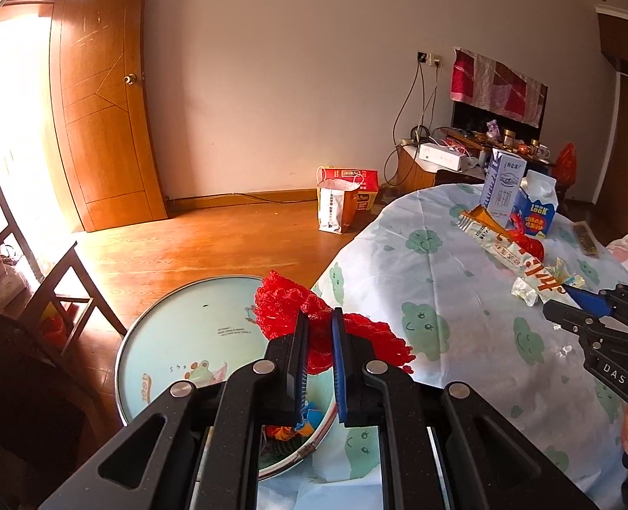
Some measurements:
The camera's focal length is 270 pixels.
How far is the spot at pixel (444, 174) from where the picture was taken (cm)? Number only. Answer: 125.6
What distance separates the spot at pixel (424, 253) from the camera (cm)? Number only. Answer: 31.5
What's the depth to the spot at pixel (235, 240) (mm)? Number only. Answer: 1434
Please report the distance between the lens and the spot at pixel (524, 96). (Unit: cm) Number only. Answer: 121.5
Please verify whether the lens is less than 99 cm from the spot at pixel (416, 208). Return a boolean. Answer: true
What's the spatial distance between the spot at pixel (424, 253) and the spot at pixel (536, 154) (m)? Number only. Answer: 1.768
